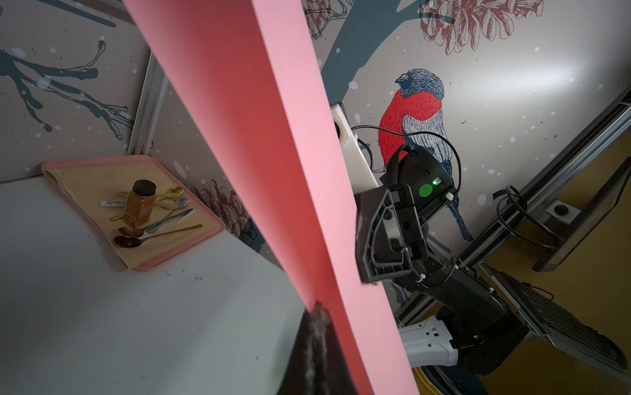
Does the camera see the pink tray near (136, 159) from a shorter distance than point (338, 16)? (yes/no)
No
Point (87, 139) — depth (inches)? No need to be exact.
24
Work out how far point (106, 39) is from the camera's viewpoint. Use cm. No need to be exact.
54
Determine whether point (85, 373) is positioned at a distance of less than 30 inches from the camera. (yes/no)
Yes
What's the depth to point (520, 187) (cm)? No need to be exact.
56
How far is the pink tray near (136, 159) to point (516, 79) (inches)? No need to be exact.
42
